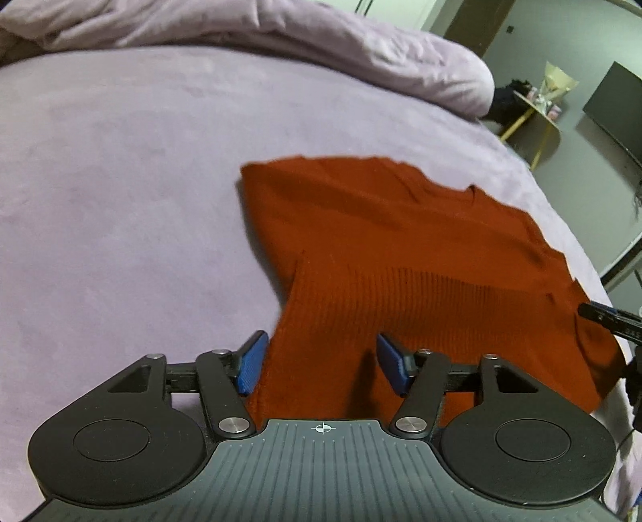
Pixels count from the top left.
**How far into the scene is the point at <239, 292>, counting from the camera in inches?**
7.3

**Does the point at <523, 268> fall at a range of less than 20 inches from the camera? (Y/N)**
Y

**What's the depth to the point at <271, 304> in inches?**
7.3

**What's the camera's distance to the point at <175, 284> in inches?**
6.8

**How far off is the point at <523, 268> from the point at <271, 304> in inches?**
11.8

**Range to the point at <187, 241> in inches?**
7.7

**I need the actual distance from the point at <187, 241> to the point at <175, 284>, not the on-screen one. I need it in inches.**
1.4

